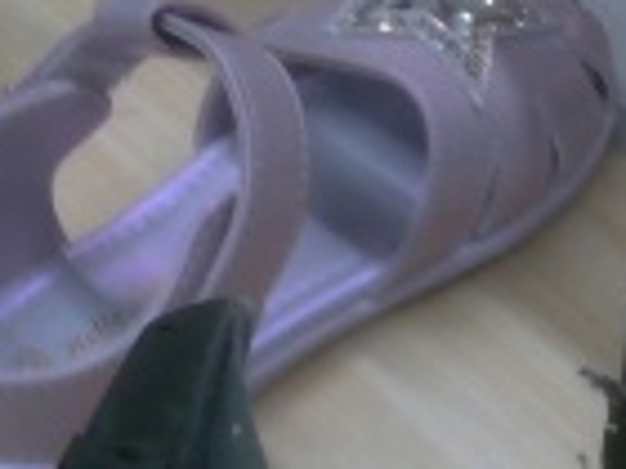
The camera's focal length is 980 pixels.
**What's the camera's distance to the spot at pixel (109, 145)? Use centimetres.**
Approx. 24.2 centimetres

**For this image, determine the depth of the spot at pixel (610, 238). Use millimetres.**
Approx. 215 millimetres

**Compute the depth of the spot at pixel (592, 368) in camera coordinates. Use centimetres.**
Approx. 19.2 centimetres

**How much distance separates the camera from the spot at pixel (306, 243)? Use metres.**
Approx. 0.198 metres

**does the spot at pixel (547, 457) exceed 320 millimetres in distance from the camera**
No

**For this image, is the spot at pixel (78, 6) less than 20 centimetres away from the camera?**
No

